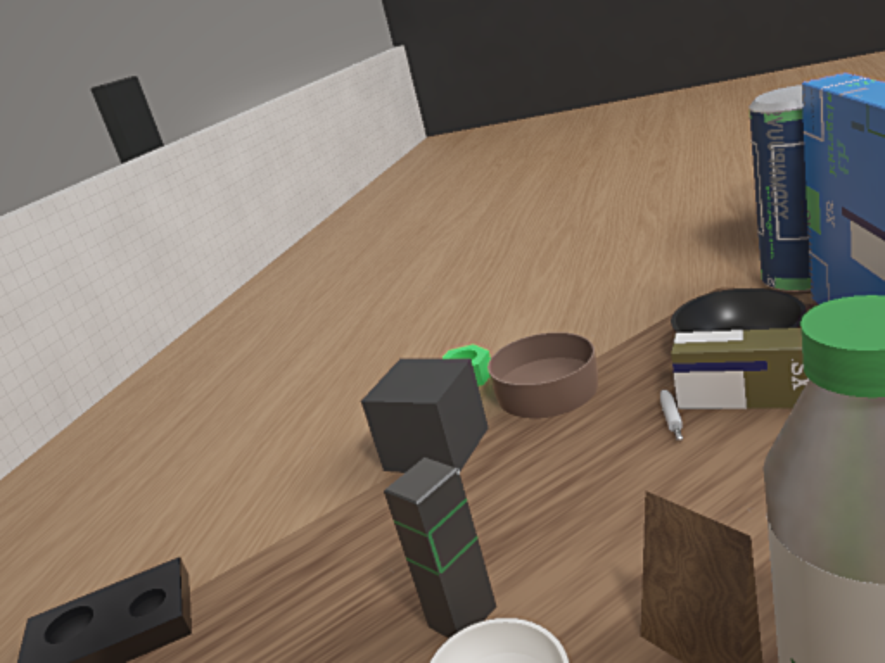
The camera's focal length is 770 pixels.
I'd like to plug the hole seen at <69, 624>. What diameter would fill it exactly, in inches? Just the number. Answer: 0.9
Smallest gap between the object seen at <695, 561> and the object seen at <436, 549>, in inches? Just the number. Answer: 2.5
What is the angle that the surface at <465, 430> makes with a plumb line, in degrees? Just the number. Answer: 0
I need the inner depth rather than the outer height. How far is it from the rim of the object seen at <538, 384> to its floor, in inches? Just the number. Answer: 0.7
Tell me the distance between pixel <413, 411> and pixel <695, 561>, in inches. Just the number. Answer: 7.4
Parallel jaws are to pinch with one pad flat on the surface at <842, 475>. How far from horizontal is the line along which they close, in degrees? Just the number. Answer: 25
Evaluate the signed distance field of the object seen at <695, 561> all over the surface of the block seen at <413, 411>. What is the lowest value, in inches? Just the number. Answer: 5.9
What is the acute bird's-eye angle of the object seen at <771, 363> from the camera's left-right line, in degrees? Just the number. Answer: 21
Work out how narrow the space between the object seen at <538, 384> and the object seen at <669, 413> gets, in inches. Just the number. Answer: 1.6
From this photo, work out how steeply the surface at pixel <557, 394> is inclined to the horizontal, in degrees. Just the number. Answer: 88
